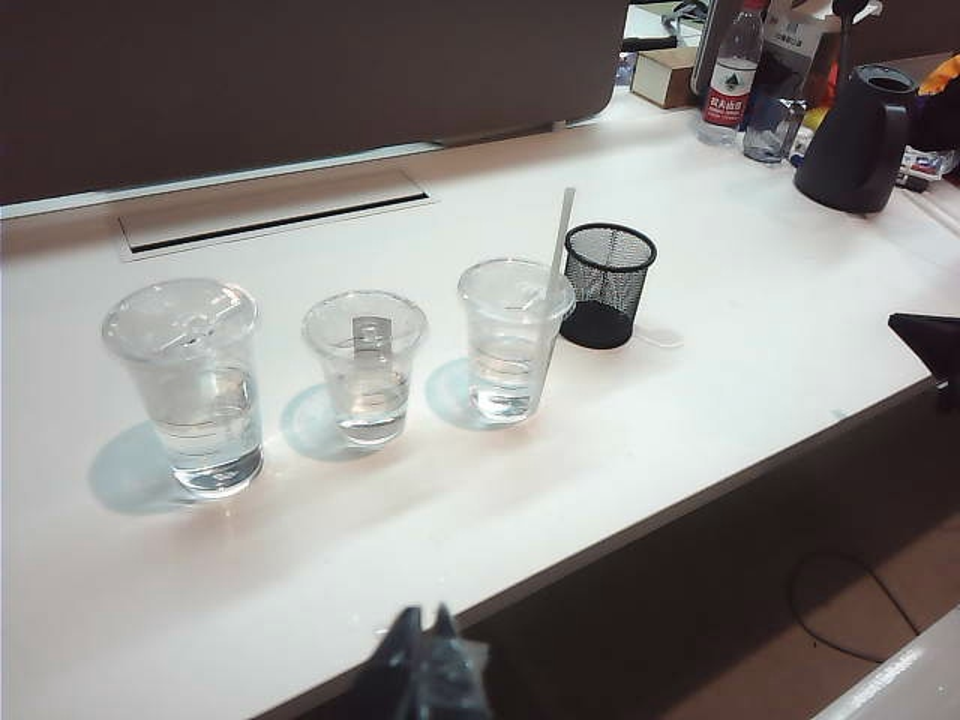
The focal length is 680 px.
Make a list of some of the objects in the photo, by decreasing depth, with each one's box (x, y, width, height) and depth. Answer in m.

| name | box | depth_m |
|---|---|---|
| brown cardboard box | [632, 46, 66, 64] | 1.280 |
| clear drinking glass | [744, 93, 62, 71] | 1.107 |
| plastic water bottle | [698, 0, 68, 146] | 1.095 |
| black kettle | [795, 64, 123, 149] | 0.964 |
| black mesh pen holder | [561, 224, 96, 126] | 0.685 |
| clear drinking glass | [458, 258, 116, 165] | 0.531 |
| clear drinking glass | [303, 291, 125, 156] | 0.517 |
| clear drinking glass | [102, 279, 160, 219] | 0.438 |

